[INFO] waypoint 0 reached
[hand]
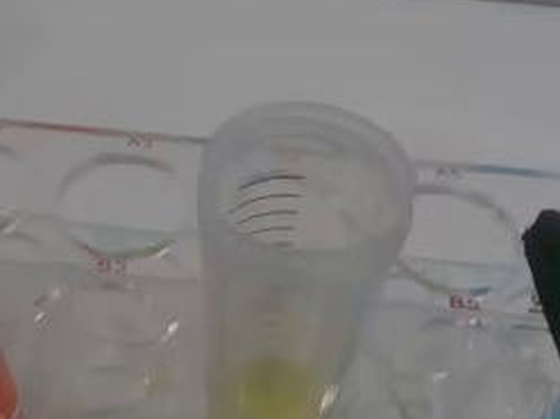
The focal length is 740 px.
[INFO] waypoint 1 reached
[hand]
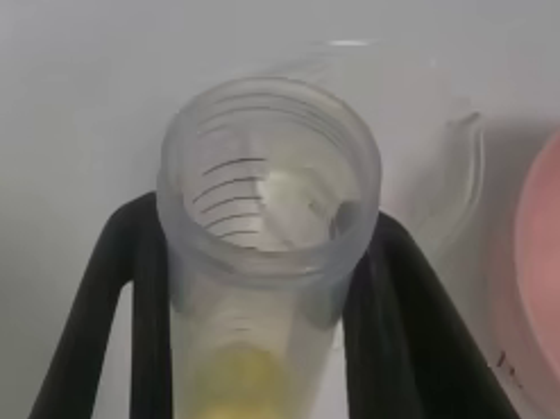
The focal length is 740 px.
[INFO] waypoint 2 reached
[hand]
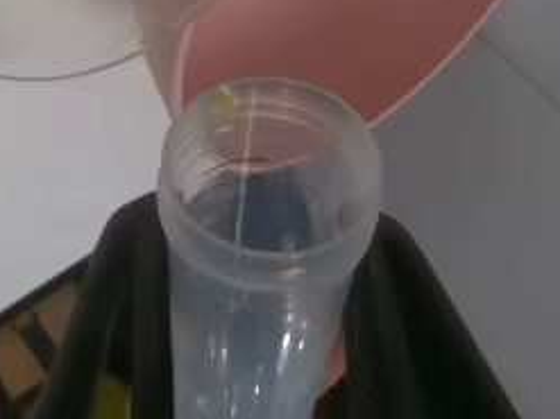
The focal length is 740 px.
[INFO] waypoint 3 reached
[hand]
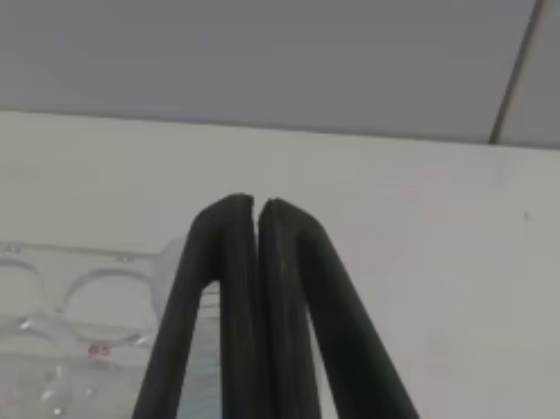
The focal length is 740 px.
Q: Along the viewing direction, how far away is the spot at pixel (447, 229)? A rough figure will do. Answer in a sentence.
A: Seen from the camera, the spot at pixel (447, 229) lies at a depth of 365mm.
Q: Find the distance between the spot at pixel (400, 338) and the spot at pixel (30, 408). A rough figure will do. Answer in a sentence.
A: A straight line from the spot at pixel (400, 338) to the spot at pixel (30, 408) would be 153mm long.
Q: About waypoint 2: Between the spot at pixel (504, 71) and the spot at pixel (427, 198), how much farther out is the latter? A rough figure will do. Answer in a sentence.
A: How much farther the spot at pixel (427, 198) is than the spot at pixel (504, 71) from the camera: 128mm.
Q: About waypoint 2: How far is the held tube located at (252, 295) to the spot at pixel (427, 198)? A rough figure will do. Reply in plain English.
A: Straight-line distance, the held tube located at (252, 295) to the spot at pixel (427, 198): 492mm.
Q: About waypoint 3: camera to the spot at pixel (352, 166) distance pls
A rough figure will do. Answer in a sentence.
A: The range from the camera to the spot at pixel (352, 166) is 398mm.
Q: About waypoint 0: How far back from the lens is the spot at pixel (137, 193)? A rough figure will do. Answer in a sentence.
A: Measured from the camera, the spot at pixel (137, 193) is 261mm away.
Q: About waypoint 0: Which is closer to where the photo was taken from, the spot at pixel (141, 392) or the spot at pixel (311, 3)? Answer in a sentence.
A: Comparing the spot at pixel (141, 392) with the spot at pixel (311, 3), the nearer to the camera is the spot at pixel (141, 392).
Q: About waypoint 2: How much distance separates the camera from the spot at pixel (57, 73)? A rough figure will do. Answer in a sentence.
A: Measured from the camera, the spot at pixel (57, 73) is 283mm away.
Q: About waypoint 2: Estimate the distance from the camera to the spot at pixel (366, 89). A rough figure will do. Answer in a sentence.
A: The estimated depth of the spot at pixel (366, 89) from the camera is 308mm.
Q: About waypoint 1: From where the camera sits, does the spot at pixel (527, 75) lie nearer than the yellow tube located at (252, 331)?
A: nope
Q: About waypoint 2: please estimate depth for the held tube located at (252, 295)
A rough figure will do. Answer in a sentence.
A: The held tube located at (252, 295) is at a depth of 108mm.
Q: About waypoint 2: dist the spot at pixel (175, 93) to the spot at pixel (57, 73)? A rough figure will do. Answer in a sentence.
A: The 3D distance between the spot at pixel (175, 93) and the spot at pixel (57, 73) comes to 101mm.
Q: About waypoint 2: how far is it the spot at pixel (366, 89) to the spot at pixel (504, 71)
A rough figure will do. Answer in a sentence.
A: The 3D distance between the spot at pixel (366, 89) and the spot at pixel (504, 71) comes to 181mm.
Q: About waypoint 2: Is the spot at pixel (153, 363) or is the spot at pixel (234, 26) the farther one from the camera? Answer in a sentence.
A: Comparing how far the spot at pixel (153, 363) and the spot at pixel (234, 26) are from the camera, the farther is the spot at pixel (234, 26).
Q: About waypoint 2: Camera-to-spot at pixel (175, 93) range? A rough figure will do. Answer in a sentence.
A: In camera coordinates, the spot at pixel (175, 93) has a depth of 203mm.
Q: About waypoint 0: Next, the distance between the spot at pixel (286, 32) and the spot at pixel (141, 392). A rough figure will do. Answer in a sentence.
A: The segment joining the spot at pixel (286, 32) and the spot at pixel (141, 392) has a length of 194mm.
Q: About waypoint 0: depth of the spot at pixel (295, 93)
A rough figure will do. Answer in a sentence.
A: The spot at pixel (295, 93) lies at roughly 303mm from the camera.
